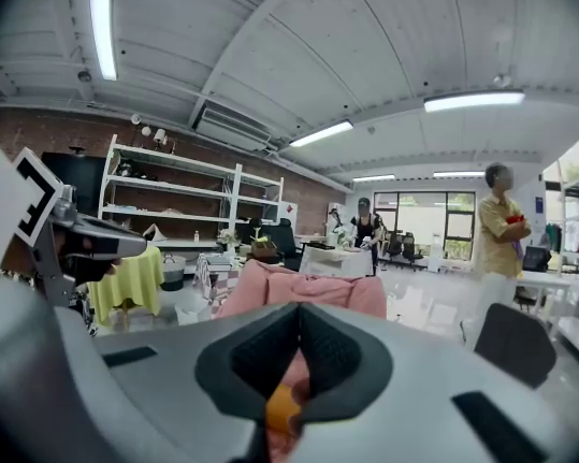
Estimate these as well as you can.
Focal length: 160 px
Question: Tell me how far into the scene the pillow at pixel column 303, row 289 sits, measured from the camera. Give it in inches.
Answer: From the lens, the pillow at pixel column 303, row 289 is about 27.0 inches away.

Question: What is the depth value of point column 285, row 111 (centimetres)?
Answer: From the lens, point column 285, row 111 is about 222.3 centimetres away.

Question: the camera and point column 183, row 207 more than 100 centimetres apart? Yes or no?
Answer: Yes.

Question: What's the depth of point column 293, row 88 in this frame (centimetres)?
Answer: Point column 293, row 88 appears at a camera distance of 171.1 centimetres.

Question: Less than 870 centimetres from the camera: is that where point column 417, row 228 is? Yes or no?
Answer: Yes.

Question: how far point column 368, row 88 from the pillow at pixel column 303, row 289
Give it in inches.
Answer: Taking depth into account, point column 368, row 88 and the pillow at pixel column 303, row 289 are 93.5 inches apart.

